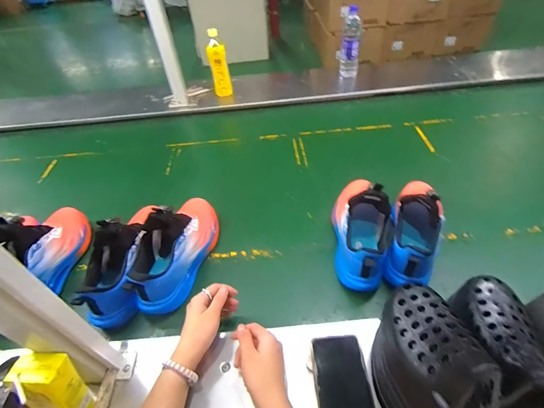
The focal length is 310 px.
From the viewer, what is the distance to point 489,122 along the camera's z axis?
3.214 feet

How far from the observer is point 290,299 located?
61.3 cm

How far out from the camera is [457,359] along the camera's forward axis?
30.9 cm

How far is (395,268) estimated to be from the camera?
0.556 meters

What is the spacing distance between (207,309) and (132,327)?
7.43 inches

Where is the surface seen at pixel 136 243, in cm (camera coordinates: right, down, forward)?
(-25.2, 7.5, 58.4)

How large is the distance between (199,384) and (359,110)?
92.2 cm

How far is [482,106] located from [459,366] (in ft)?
3.255

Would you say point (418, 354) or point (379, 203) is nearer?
point (418, 354)

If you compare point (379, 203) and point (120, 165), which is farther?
point (120, 165)

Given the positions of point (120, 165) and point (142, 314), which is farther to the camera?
point (120, 165)

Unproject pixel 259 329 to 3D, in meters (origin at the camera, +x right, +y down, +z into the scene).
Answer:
(-0.019, 0.189, 0.468)

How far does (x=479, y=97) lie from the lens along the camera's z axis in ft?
3.505

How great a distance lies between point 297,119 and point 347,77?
0.992 ft

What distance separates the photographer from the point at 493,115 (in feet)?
3.221

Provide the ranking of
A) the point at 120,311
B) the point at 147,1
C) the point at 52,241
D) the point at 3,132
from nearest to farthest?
the point at 120,311 < the point at 52,241 < the point at 147,1 < the point at 3,132

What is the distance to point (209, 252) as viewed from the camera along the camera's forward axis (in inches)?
26.60

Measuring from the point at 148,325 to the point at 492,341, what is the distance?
53.2 centimetres

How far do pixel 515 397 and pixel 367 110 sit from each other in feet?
2.949

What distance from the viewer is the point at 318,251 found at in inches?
26.14

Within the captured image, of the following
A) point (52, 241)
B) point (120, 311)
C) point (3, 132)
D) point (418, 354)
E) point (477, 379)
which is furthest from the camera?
point (3, 132)

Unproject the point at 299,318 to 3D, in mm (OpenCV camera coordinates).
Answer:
(51, 217, 589)

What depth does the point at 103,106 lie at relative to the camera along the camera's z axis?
4.082ft
